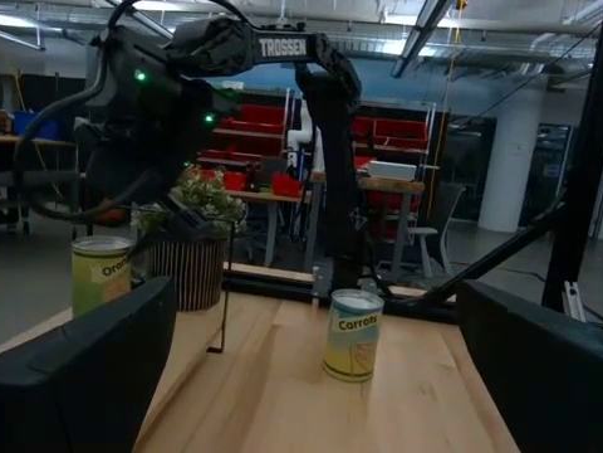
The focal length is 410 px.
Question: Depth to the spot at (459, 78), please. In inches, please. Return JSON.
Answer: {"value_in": 214.0}

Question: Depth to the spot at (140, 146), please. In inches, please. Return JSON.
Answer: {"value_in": 15.4}

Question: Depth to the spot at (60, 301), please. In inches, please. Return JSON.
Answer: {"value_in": 106.4}

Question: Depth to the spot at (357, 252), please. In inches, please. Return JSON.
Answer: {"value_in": 28.8}

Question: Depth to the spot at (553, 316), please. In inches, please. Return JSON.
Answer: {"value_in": 3.3}

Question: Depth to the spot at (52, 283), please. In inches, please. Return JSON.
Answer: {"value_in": 117.3}

